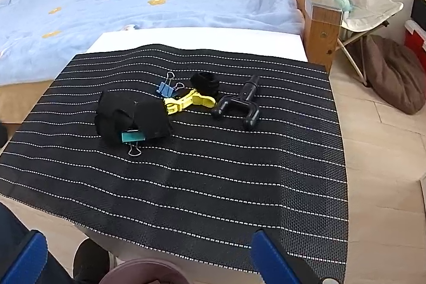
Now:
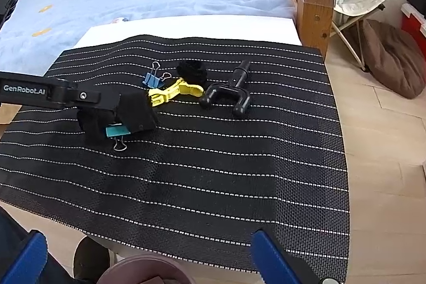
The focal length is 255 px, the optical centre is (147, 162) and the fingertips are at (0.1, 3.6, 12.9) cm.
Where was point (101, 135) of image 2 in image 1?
[117, 140]
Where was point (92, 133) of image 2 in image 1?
[108, 137]
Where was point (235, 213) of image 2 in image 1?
[243, 218]
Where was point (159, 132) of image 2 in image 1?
[173, 140]
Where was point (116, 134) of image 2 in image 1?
[131, 140]
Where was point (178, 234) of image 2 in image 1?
[189, 237]
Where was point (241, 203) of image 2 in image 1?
[249, 209]
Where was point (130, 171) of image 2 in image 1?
[144, 176]
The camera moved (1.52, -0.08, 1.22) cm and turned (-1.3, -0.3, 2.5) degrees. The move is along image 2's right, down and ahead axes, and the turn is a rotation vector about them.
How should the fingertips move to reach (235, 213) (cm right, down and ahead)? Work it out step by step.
Same point in image 1: (243, 218)
Lens distortion: too large to triangulate
Depth: about 19.1 cm
Right of the camera: about 7.0 cm
Down from the camera: about 4.1 cm
From the fingertips = (right, down, depth) - fingertips = (7.0, 4.1, 19.1) - (0.1, 3.6, 12.9) = (6.9, 0.5, 6.2) cm
Between the fingers? no
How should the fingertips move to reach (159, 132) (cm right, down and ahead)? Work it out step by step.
Same point in image 1: (173, 140)
Lens distortion: small
Corrected for the turn = (173, 140) rotated by (1.3, 0.3, -2.5) degrees = (173, 133)
Parallax in x = 173 - 159 = 14 px
Pixels from centre = 173 - 147 = 26 px
Depth = (focal length * move right - pixels from centre * move ahead) / parallax = (255 * 1.52 - 26 * 1.22) / 14 = (387.6 - 31.72) / 14 = 355.88 / 14 = 25.4 cm
Right of the camera = (x - centre x) * depth / focal length = (159 - 147) * 25.4 / 255 = 1.2 cm
Down from the camera = (y - centre y) * depth / focal length = (132 - 162) * 25.4 / 255 = -3.0 cm
From the fingertips = (right, down, depth) - fingertips = (1.2, -3.0, 25.4) - (0.1, 3.6, 12.9) = (1.1, -6.6, 12.5) cm
Between the fingers? no
